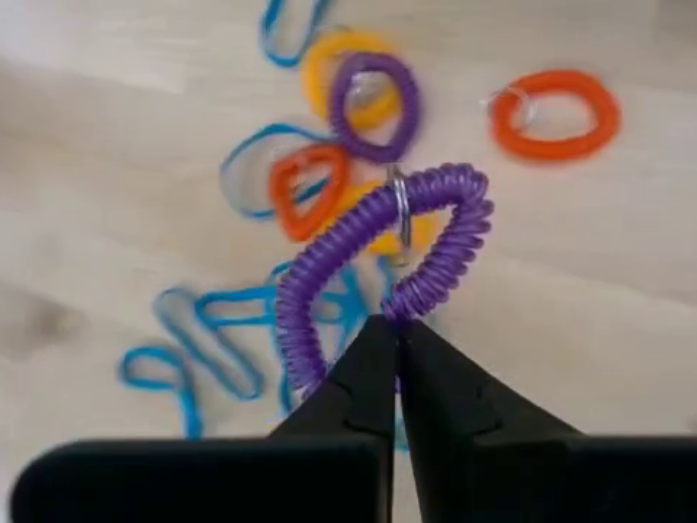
### Tell me the distance from the viewpoint to the surface at [96, 177]. (Unit: cm) A rough figure will do.
30

### Tell me the distance from the viewpoint to the surface at [581, 105]. (Unit: cm) A rough figure will do.
22

### Tell me the distance from the viewpoint to the yellow-orange coil near [317, 76]. (Unit: cm) A rough figure will do.
26

### Tell me the distance from the viewpoint to the surface at [103, 307]. (Unit: cm) A rough figure will do.
29

### Tell me the distance from the viewpoint to the surface at [527, 467]. (Unit: cm) A rough figure will do.
4

### Tell me the distance from the viewpoint to the surface at [334, 209]. (Unit: cm) A rough figure will do.
25

### I want to know how far the surface at [251, 247] is from the camera. (Unit: cm) A rough figure will do.
26

### distance camera the surface at [5, 484]
(Unit: cm) A rough figure will do.
31

